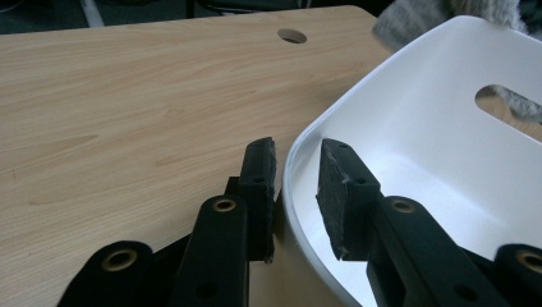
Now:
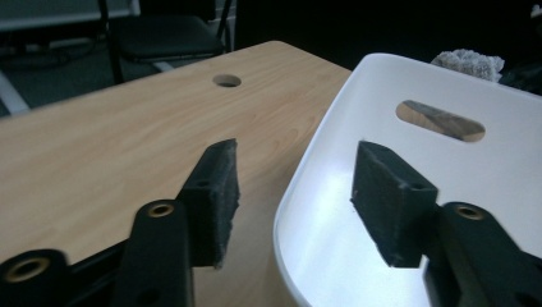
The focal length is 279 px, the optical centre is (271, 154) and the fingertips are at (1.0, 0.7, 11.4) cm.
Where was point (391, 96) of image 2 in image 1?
[472, 77]
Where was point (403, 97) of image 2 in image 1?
[488, 81]
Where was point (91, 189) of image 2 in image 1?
[136, 108]
